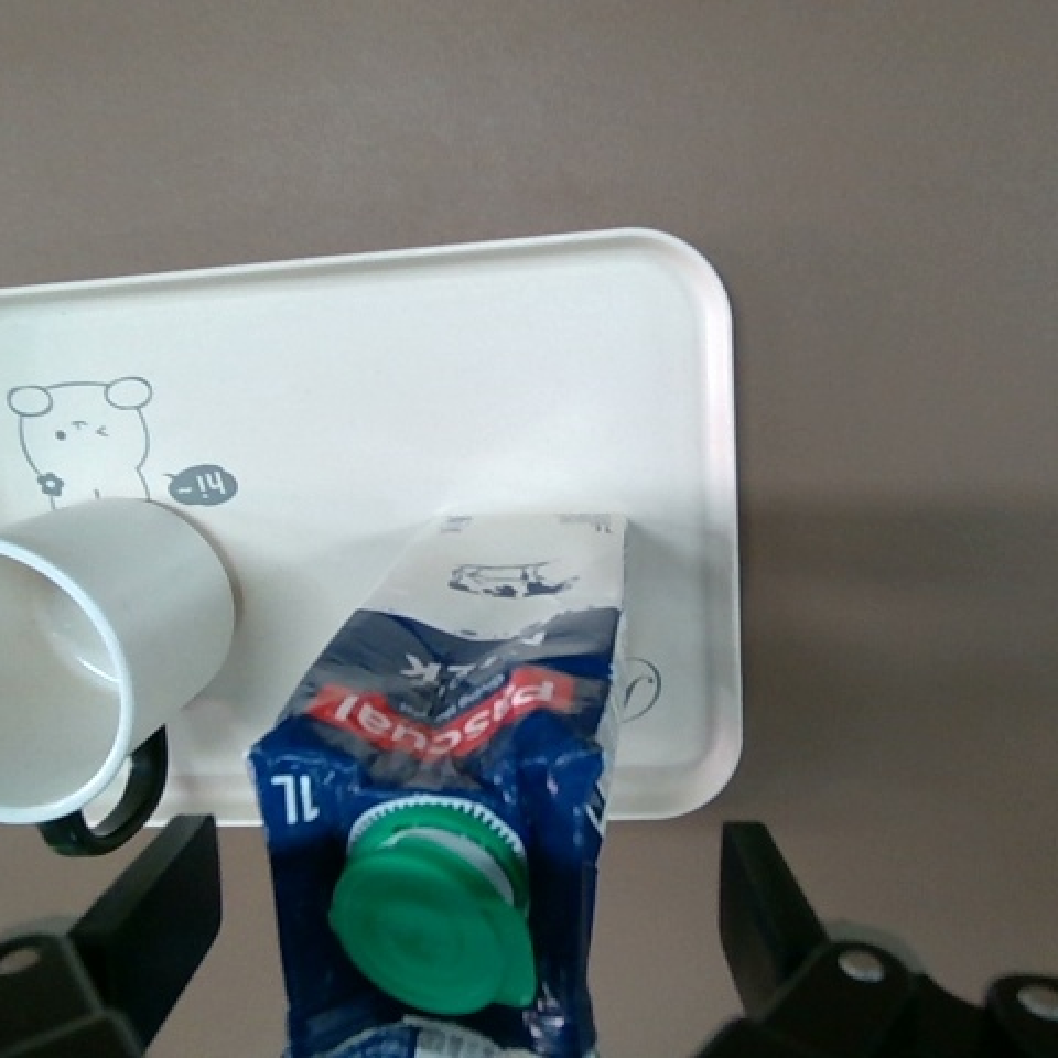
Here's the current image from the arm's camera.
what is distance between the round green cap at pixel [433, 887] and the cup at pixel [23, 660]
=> 26.4 centimeters.
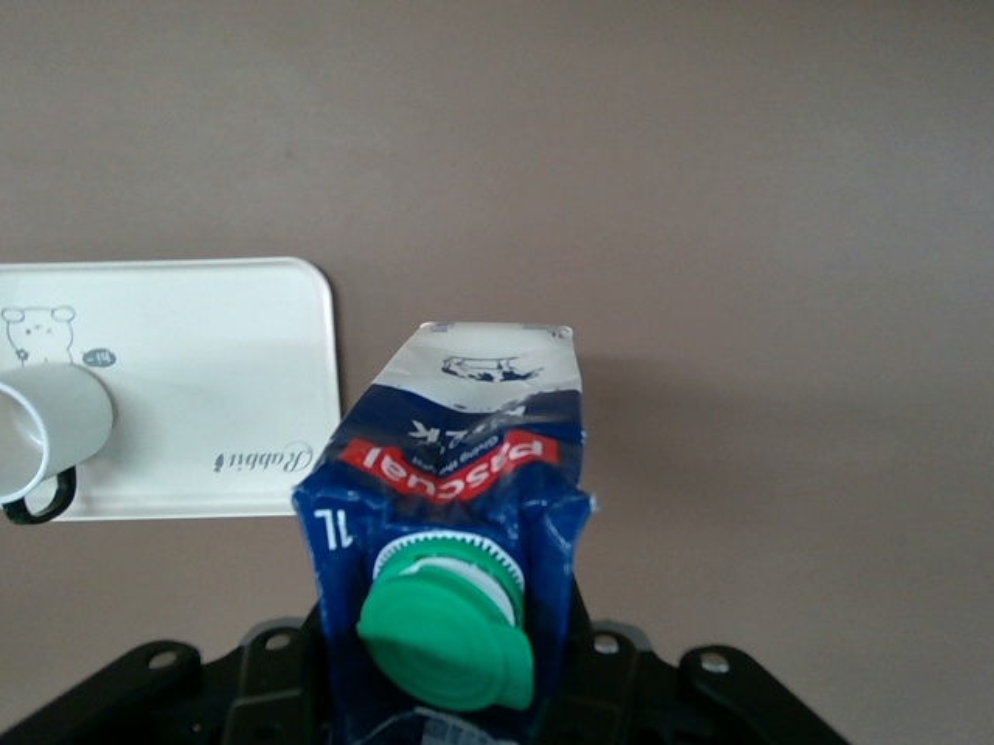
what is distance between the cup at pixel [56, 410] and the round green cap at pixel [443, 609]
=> 46.7 centimeters.
